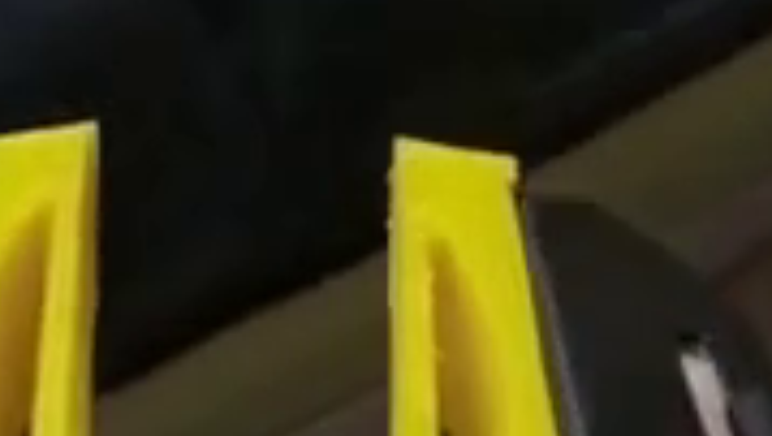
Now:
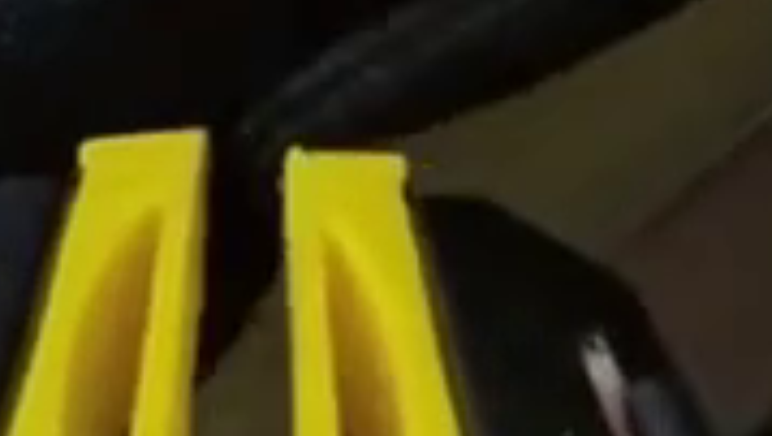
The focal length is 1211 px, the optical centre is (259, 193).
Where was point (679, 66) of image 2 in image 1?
[741, 110]
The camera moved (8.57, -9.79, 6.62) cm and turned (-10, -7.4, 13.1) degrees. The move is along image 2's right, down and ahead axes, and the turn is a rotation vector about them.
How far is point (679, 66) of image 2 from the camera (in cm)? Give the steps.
In image 1: (741, 110)
Lens distortion: too large to triangulate
Estimated depth ≈ 26.8 cm
